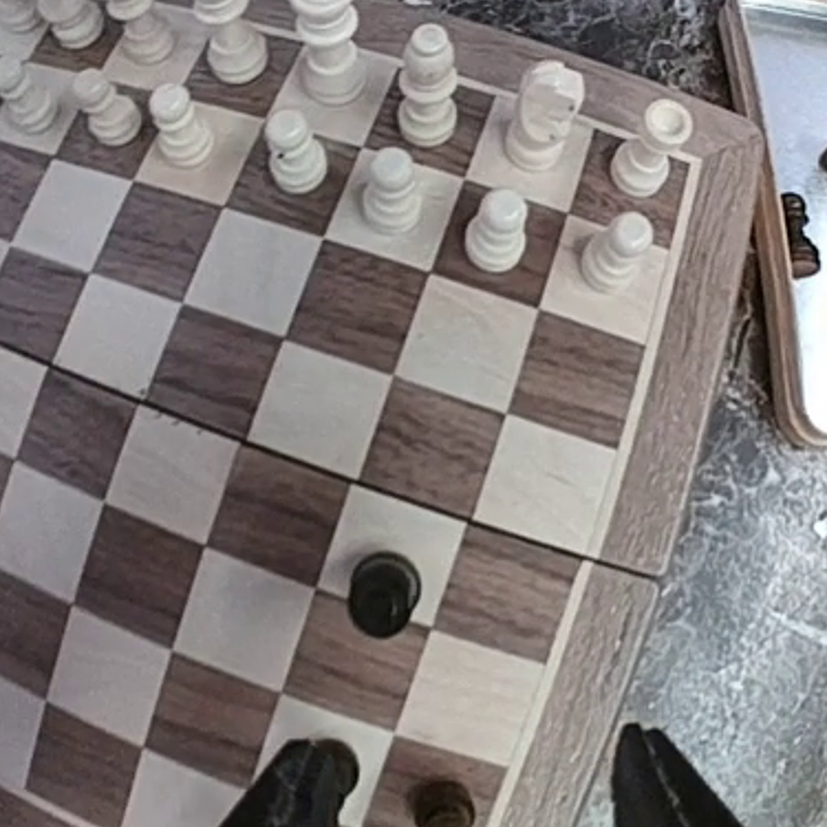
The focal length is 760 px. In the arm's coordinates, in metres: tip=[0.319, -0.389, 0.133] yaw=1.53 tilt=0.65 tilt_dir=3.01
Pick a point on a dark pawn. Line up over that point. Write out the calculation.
Dark pawn: at (444, 821)
Spot straight below the gripper: (449, 667)
Offset right in the picture ≈ -0.003 m
Offset up in the picture ≈ -0.035 m
Picture right, in the arm's axes = (cos(yaw), sin(yaw)) = (cos(1.53), sin(1.53)) = (0.041, 0.999)
Picture up, in the arm's axes = (-sin(yaw), cos(yaw)) = (-0.999, 0.041)
Move = offset right · picture right + offset up · picture up = -0.003 · (0.041, 0.999) + (-0.035) · (-0.999, 0.041) = (0.035, -0.004) m
New position = tip + move = (0.319, -0.389) + (0.035, -0.004) = (0.354, -0.393) m
Length of the move = √(0.035² + (-0.004)²) = 0.035 m
Lined up to begin with (within 0.02 m)? 0.035 ≥ 0.02, so no
